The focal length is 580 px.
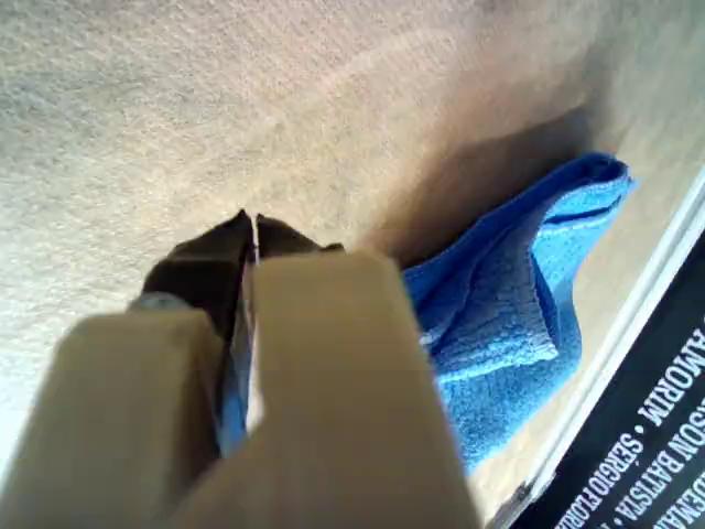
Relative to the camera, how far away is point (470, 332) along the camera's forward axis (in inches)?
5.65

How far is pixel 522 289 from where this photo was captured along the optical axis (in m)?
0.139

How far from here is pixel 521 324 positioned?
13.6 cm
